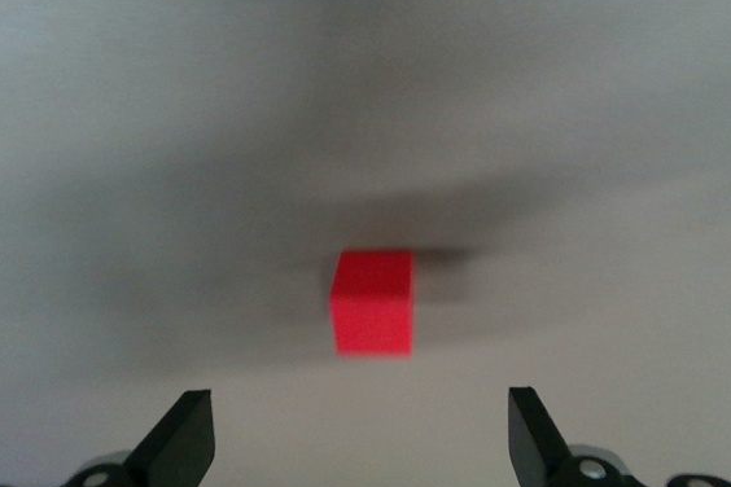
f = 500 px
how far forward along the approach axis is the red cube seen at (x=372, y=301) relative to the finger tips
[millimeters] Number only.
61
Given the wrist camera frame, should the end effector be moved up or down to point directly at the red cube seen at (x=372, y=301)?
up
